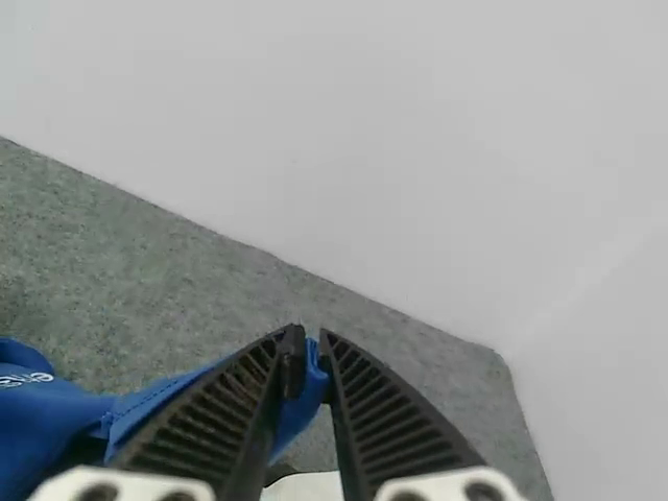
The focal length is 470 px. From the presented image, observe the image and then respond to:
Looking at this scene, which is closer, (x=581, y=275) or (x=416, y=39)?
(x=416, y=39)

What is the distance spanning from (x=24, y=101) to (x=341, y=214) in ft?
1.176

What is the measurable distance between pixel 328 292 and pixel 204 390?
1.557 ft

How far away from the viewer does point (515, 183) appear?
0.575 metres

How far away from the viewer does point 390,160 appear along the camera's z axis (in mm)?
549

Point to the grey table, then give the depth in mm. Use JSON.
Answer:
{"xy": [125, 262], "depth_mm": 442}

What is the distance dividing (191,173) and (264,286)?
0.161 meters

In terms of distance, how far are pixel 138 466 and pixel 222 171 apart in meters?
0.500

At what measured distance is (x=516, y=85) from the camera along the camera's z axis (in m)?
0.499

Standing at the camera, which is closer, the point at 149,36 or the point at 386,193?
the point at 149,36

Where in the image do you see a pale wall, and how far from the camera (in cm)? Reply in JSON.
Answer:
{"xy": [365, 125], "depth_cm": 52.1}

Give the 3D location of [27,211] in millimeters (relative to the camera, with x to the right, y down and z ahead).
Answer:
(-285, -36, 427)

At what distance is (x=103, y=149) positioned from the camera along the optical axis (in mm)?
519

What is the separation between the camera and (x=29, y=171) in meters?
0.461

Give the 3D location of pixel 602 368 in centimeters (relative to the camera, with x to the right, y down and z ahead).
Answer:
(33.3, 15.2, 60.6)

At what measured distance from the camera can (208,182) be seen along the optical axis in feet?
1.822

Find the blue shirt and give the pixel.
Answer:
(43, 418)

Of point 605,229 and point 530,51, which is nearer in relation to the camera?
point 530,51

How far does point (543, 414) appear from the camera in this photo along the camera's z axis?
2.152 feet

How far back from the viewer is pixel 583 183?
1.912ft
